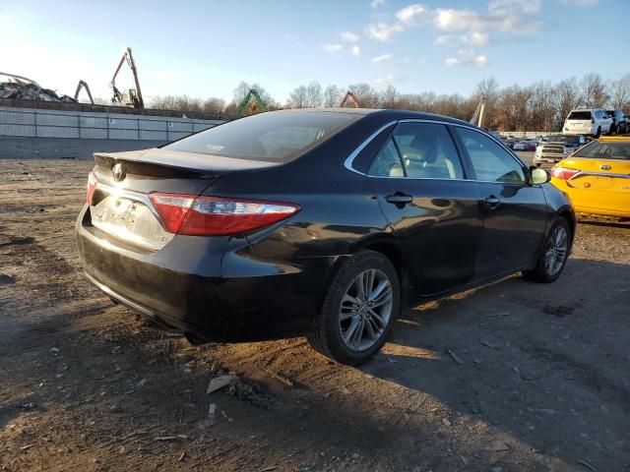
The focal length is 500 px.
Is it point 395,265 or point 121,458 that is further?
point 395,265

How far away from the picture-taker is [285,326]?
2.79 m

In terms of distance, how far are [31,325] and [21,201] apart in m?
6.03

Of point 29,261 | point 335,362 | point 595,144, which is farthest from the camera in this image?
point 595,144

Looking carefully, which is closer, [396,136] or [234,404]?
[234,404]

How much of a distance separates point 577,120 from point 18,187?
33.7 meters

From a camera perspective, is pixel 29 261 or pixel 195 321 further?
pixel 29 261

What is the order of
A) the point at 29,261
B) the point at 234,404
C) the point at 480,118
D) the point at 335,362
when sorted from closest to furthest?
1. the point at 234,404
2. the point at 335,362
3. the point at 29,261
4. the point at 480,118

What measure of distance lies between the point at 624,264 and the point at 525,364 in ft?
12.6

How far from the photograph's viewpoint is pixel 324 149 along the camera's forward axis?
3.04m

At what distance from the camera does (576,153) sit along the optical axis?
893 cm

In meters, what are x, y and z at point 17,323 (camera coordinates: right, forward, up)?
(-2.11, 3.56, -0.62)

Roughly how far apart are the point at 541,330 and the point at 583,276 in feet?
6.88

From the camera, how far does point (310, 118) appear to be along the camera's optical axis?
144 inches

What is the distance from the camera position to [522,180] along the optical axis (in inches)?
190

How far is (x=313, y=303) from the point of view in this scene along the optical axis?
287 centimetres

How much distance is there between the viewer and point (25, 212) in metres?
7.53

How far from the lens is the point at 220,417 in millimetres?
2650

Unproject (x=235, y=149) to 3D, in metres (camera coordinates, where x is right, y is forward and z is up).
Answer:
(-0.52, 3.31, 0.57)

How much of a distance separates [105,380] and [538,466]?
236 cm

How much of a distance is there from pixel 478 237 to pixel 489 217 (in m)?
0.23

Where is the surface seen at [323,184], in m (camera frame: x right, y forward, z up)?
(0.05, 2.91, 0.30)

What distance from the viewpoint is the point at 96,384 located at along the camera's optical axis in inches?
112
